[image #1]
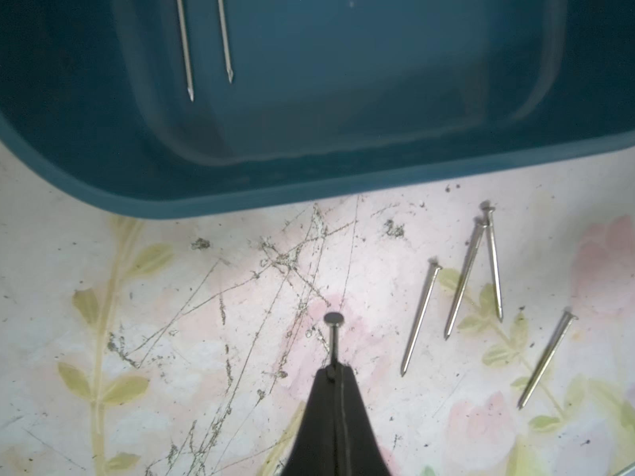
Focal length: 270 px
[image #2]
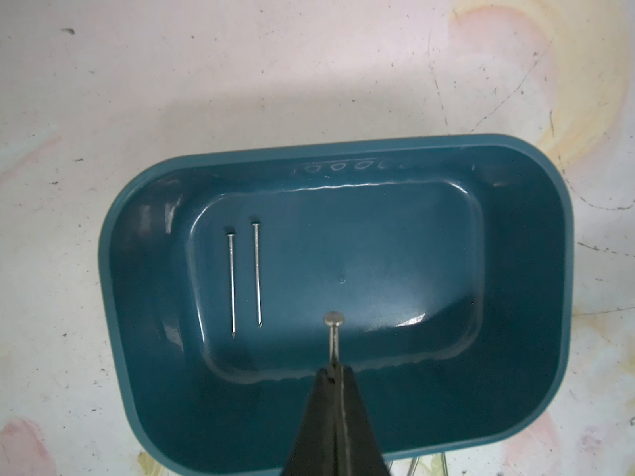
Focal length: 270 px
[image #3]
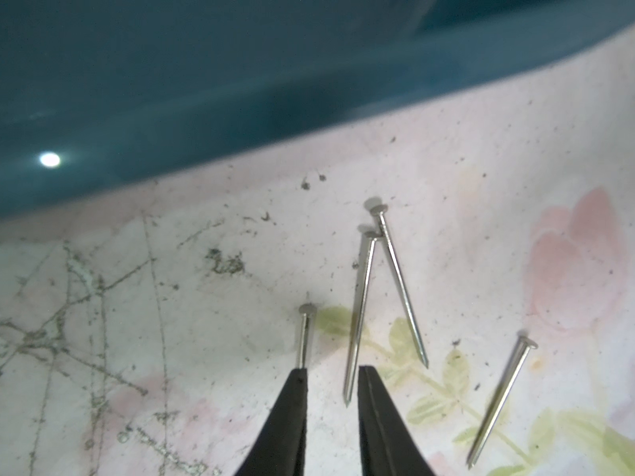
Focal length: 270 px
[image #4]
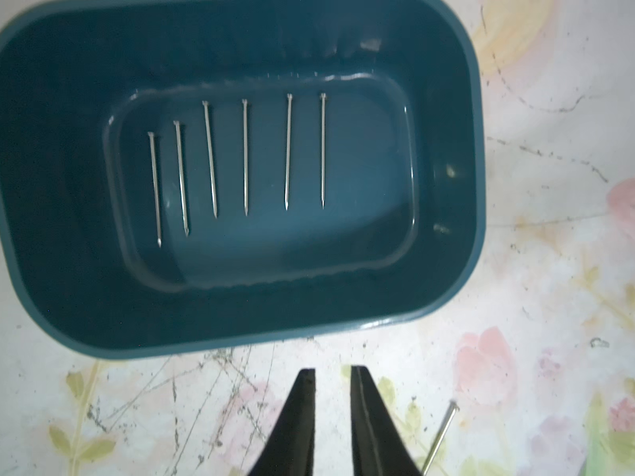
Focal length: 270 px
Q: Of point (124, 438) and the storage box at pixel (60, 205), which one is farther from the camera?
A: point (124, 438)
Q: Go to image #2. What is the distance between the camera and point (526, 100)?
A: 18.6 centimeters
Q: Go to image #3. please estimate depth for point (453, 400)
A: 12.6 centimeters
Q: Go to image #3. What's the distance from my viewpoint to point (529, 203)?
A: 10.3 centimeters
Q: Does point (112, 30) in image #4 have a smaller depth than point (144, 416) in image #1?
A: yes
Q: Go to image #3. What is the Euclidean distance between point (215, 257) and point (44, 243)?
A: 5.1 centimeters
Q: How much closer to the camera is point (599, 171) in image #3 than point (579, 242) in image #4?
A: 10.0 centimeters
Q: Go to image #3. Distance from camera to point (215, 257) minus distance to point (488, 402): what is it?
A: -3.1 centimeters
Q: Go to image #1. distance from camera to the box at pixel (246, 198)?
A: 8.6 centimeters
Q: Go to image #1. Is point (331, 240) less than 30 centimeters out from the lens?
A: yes
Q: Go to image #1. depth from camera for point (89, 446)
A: 17.9 centimeters
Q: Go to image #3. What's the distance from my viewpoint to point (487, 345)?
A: 12.0 centimeters
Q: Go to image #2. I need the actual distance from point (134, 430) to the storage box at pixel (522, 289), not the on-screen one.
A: 24.0 centimeters
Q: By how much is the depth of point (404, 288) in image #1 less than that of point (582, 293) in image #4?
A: 4.3 centimeters
